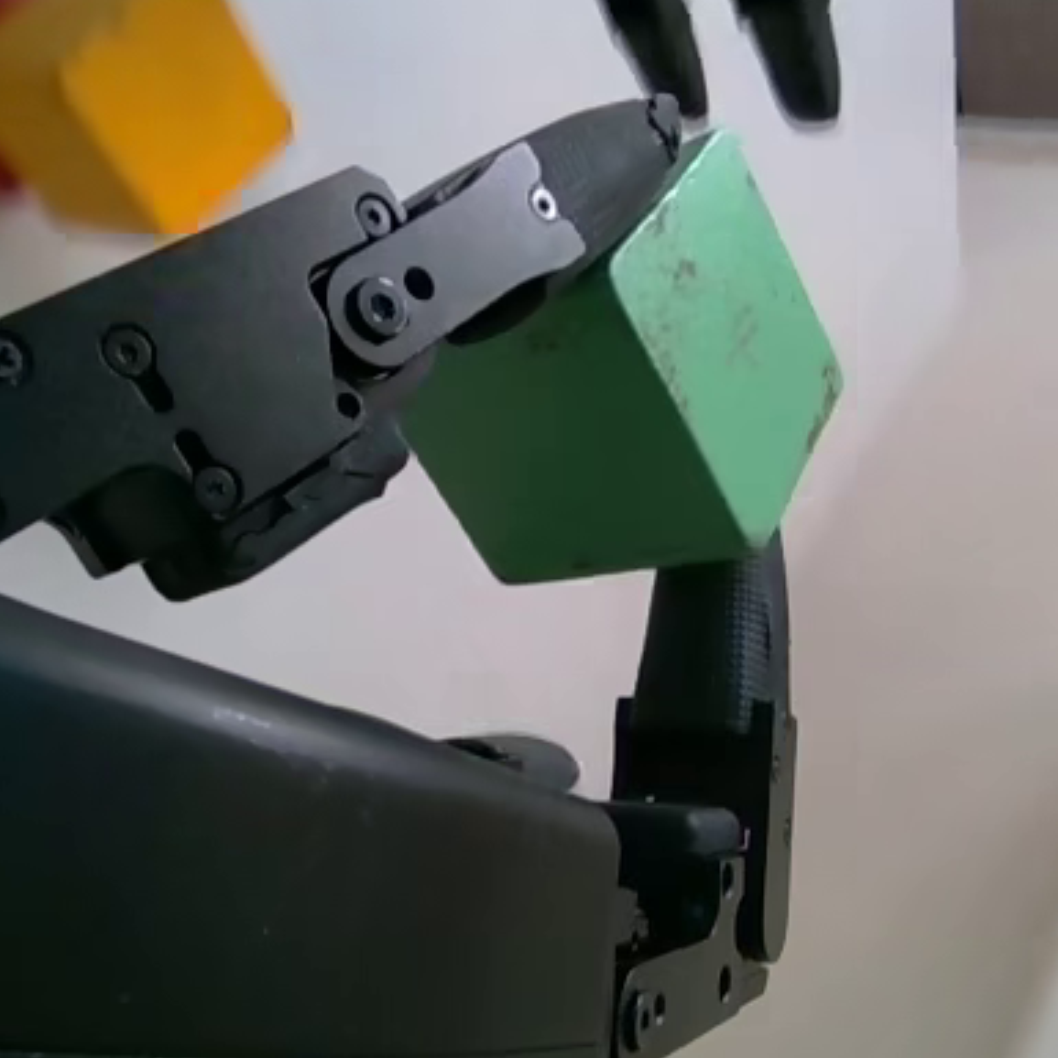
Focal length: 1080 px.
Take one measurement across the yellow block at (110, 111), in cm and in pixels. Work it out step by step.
Physical span ≈ 6.6 cm
Edges: (18, 175), (238, 24)
Apparent span = √((238 − 18)² + (175 − 24)²) = 267 px
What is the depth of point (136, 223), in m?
0.253
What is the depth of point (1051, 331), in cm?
95.0
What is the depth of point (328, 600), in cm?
45.4
